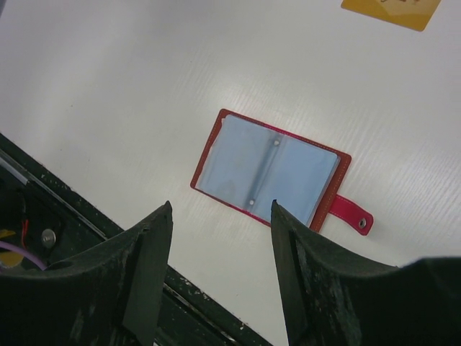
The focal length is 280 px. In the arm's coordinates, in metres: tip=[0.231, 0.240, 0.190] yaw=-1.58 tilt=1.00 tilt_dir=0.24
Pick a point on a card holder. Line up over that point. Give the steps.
Card holder: at (255, 163)
Going straight down, the gripper lands at: (282, 204)
Gap right in the picture ≈ -0.027 m
Gap up in the picture ≈ 0.045 m
Picture right, in the arm's axes = (cos(yaw), sin(yaw)) = (cos(-1.58), sin(-1.58)) = (-0.009, -1.000)
Picture up, in the arm's axes = (-sin(yaw), cos(yaw)) = (1.000, -0.009)
Move = gap right × picture right + gap up × picture up = -0.027 × (-0.009, -1.000) + 0.045 × (1.000, -0.009) = (0.045, 0.027) m
Target = tip + move = (0.231, 0.240) + (0.045, 0.027) = (0.276, 0.267) m
Distance to move = √(0.045² + 0.027²) = 0.052 m
Lined up already (within 0.02 m)? 0.052 ≥ 0.02, so no
